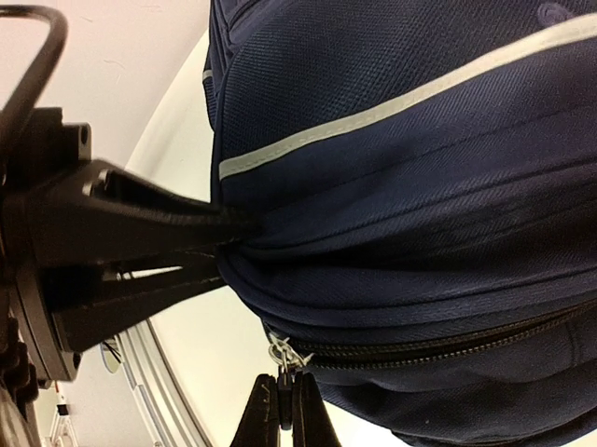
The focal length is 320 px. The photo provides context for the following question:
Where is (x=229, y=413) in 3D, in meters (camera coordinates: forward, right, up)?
(0.269, -0.060, -0.182)

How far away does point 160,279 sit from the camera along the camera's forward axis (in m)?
0.105

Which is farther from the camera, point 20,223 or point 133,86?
point 133,86

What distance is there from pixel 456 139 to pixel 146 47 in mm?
530

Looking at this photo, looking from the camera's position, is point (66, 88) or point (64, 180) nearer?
point (64, 180)

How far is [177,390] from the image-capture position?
1.044 ft

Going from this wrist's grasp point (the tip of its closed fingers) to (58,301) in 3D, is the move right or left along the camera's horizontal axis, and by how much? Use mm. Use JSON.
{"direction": "left", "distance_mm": 79}

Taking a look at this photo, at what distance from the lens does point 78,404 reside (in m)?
0.504

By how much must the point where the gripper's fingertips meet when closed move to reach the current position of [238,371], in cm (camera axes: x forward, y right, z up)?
(17.9, -5.2, -8.4)

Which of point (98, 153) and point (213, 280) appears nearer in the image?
point (213, 280)

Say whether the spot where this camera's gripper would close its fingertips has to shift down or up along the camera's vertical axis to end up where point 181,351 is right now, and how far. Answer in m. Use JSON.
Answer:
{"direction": "down", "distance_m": 0.092}

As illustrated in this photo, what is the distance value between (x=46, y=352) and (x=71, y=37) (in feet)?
1.639

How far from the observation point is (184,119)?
42.7cm

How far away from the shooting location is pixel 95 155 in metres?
0.499

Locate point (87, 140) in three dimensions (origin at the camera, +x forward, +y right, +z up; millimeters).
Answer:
(115, -87, 36)

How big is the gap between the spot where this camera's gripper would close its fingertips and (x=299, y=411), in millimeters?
24

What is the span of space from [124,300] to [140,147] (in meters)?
0.497

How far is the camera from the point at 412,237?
9.0cm

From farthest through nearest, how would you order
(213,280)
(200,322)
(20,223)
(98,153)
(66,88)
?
(98,153), (66,88), (200,322), (213,280), (20,223)

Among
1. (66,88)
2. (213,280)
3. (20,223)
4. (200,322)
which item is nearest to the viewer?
(20,223)

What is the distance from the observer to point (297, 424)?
0.065 m

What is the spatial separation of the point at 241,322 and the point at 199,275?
183 millimetres

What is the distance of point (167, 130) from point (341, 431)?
452 mm

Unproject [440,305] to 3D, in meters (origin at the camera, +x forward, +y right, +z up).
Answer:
(0.079, 0.040, -0.022)

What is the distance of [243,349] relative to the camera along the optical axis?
274 millimetres

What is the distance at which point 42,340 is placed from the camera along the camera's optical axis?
0.079m

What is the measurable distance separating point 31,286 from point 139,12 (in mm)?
509
